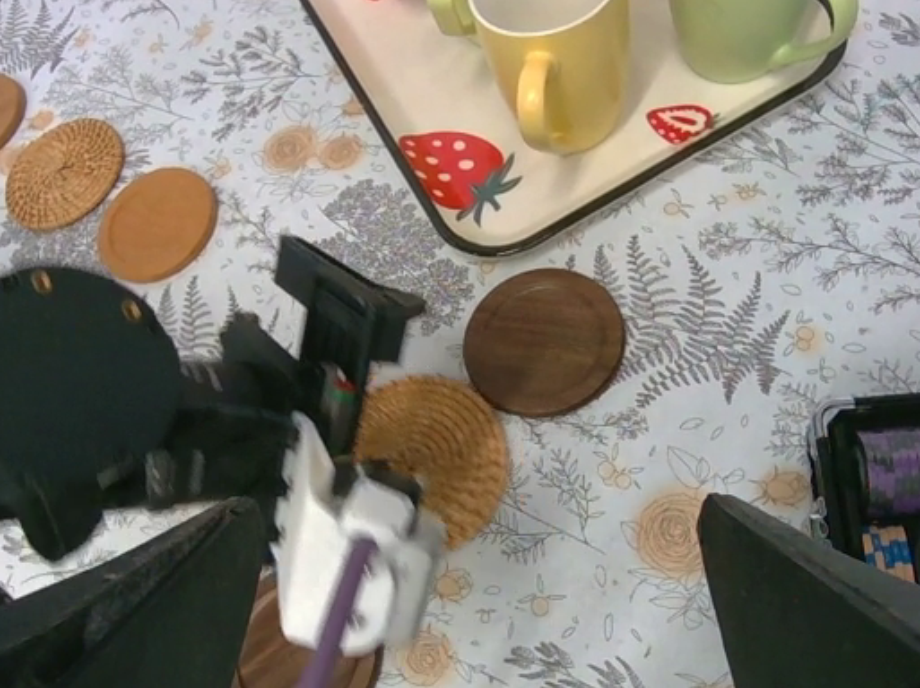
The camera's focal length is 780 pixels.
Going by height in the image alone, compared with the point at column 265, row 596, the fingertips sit higher.
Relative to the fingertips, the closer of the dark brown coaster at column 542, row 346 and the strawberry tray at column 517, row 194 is the dark brown coaster.
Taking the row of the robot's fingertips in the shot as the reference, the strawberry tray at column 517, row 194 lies above it.
